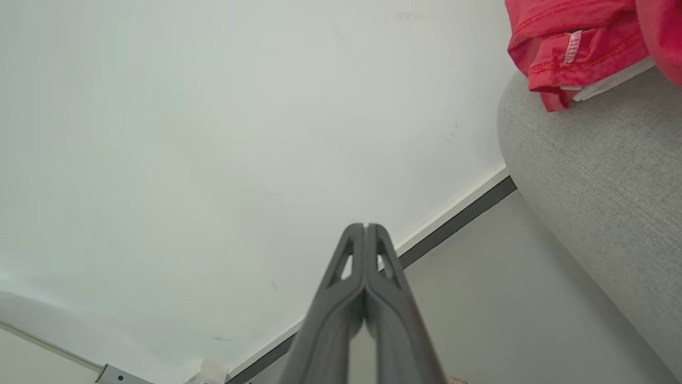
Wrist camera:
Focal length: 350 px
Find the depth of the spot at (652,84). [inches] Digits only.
8.8
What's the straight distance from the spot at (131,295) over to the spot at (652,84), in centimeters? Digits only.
106.3
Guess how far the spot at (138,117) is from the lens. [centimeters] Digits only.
66.9
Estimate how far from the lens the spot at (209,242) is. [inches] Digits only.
32.0
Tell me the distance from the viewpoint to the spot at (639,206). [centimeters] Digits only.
20.8
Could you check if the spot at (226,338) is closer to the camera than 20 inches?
No.
